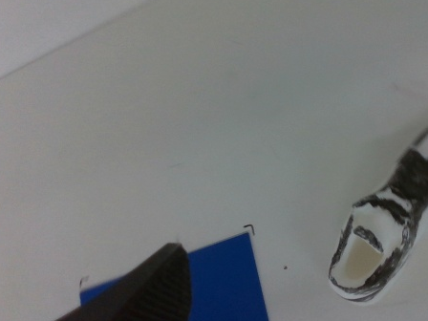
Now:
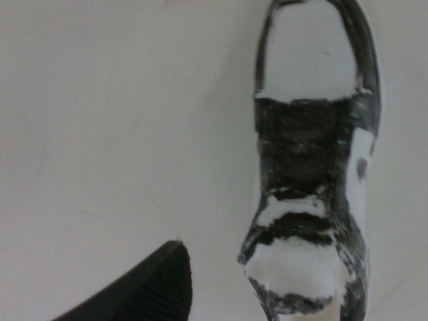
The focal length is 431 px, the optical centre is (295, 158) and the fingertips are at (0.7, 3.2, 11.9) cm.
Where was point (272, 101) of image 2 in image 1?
[418, 153]
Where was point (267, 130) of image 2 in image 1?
[406, 162]
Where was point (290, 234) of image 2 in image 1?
[387, 208]
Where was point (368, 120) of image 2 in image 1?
out of view
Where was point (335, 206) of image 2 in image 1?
[415, 212]
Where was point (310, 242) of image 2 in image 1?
[393, 217]
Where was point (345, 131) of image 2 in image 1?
out of view
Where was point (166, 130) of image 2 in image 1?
[346, 138]
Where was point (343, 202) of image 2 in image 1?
[420, 214]
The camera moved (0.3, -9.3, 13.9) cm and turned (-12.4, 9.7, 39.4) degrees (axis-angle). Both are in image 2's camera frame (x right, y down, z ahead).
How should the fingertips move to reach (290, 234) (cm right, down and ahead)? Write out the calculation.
In image 1: (387, 208)
Lens distortion: small
With the camera's turn undone = (387, 208) rotated by (12.4, -9.7, -39.4) degrees = (298, 76)
Disparity in y = 76 - 234 = -158 px
Pixels from centre = 76 - 158 = -82 px
Depth = (focal length * move down - pixels from centre * move ahead) / disparity = (431 * (-9.3) - (-82) * 13.9) / (-158) = (-4008.3 - (-1139.8)) / (-158) = -2868.5 / (-158) = 18.2 cm
Right of the camera = (x - centre x) * depth / focal length = (290 - 295) * 18.2 / 431 = -0.2 cm
Down from the camera = (y - centre y) * depth / focal length = (234 - 158) * 18.2 / 431 = 3.2 cm
Offset = (right, down, depth) - fingertips = (-0.2, 3.2, 18.2) - (0.7, 3.2, 11.9) = (-0.9, 0.0, 6.3) cm
Is that point where the fingertips would close? no
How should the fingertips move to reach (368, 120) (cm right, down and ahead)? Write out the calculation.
In image 1: out of view, so can't triangulate
Depth: about 19.2 cm
Right of the camera = (x - centre x) * depth / focal length = (368 - 295) * 19.2 / 431 = 3.3 cm
Down from the camera = (y - centre y) * depth / focal length = (120 - 158) * 19.2 / 431 = -1.7 cm
Offset = (right, down, depth) - fingertips = (3.3, -1.7, 19.2) - (0.7, 3.2, 11.9) = (2.6, -4.9, 7.3) cm
Is that point where the fingertips would close? no
